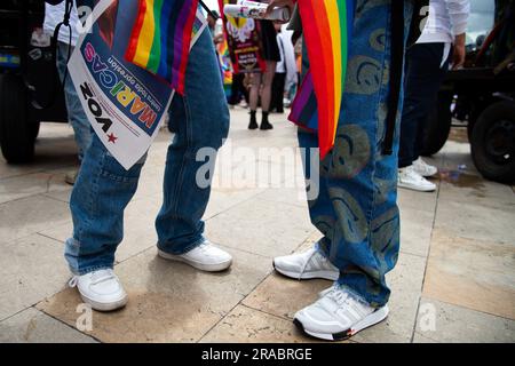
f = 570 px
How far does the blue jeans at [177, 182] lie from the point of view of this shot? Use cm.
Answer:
About 183.3 centimeters.
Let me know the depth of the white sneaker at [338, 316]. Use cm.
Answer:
Around 158.4 centimeters.
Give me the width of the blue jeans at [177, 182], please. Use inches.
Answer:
15.4 inches wide.
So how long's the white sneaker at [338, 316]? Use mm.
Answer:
close to 264 millimeters
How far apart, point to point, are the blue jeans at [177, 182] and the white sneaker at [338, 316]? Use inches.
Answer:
Looks like 25.7 inches.
